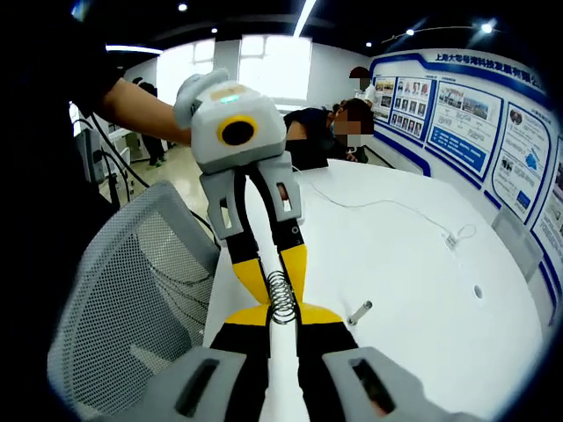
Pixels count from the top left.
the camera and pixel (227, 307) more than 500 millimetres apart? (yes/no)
no
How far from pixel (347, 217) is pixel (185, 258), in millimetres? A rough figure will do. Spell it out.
three hundred sixty-two millimetres
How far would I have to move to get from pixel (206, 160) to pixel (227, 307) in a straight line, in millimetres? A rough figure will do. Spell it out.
two hundred nine millimetres
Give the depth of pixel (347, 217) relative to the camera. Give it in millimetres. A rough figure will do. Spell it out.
four hundred thirty-four millimetres
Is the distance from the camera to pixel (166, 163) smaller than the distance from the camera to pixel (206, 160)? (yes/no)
no
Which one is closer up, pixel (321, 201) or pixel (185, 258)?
pixel (185, 258)
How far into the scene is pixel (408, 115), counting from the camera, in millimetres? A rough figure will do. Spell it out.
two thousand two hundred ninety-five millimetres
